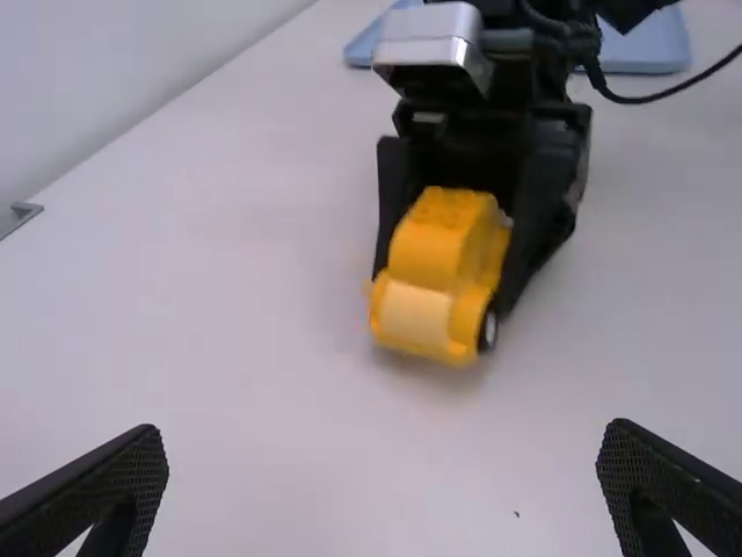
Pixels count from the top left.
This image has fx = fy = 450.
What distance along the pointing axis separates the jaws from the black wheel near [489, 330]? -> Roughly 108 millimeters.
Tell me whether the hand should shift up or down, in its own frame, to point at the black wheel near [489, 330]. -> Down.
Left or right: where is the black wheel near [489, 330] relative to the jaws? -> Right.
